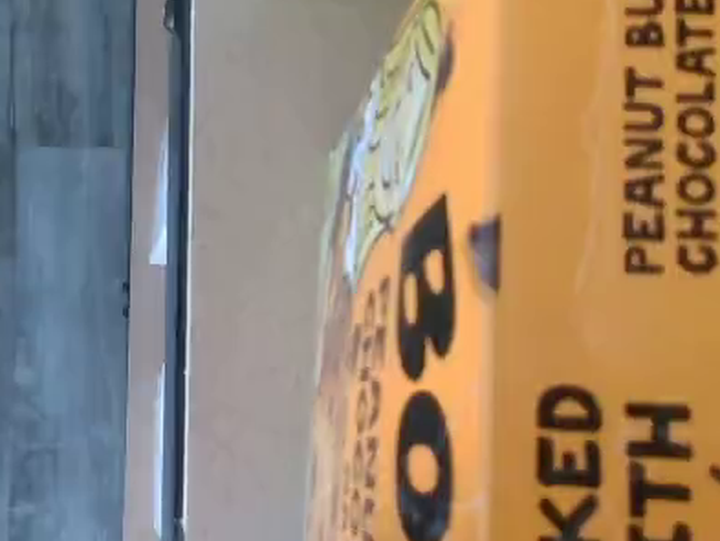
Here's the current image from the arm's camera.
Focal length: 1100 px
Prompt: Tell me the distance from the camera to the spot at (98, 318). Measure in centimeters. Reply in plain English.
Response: In this image, the depth of the spot at (98, 318) is roughly 94.5 cm.

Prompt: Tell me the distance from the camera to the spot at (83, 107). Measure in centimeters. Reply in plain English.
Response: In this image, the depth of the spot at (83, 107) is roughly 97.0 cm.

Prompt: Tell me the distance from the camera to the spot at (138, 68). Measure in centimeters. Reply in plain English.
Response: In this image, the depth of the spot at (138, 68) is roughly 91.7 cm.

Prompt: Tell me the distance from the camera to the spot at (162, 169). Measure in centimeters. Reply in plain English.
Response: In this image, the depth of the spot at (162, 169) is roughly 83.9 cm.

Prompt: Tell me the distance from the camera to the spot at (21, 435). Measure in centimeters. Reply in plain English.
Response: In this image, the depth of the spot at (21, 435) is roughly 91.5 cm.

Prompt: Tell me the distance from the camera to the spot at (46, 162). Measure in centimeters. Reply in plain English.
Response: In this image, the depth of the spot at (46, 162) is roughly 95.6 cm.

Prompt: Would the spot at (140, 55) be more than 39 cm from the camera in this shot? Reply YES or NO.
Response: YES

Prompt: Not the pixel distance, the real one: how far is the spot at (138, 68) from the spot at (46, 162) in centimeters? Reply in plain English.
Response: The spot at (46, 162) lies at a distance from the spot at (138, 68) of about 12.2 cm.

